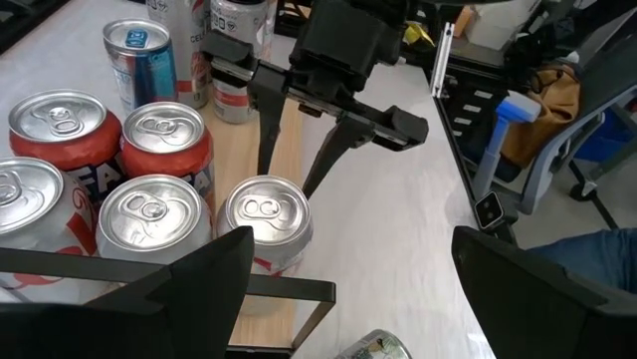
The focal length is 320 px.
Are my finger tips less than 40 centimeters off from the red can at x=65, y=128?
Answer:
Yes
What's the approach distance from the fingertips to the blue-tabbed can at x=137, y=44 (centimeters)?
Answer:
19.2 centimeters
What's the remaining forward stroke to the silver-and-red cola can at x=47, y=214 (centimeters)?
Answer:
6.2 centimeters
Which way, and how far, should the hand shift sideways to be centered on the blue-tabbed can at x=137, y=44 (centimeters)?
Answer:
16.4 centimeters to the left
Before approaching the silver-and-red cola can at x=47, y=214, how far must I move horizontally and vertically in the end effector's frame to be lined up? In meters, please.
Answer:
0.161 meters to the left and 0.021 meters down
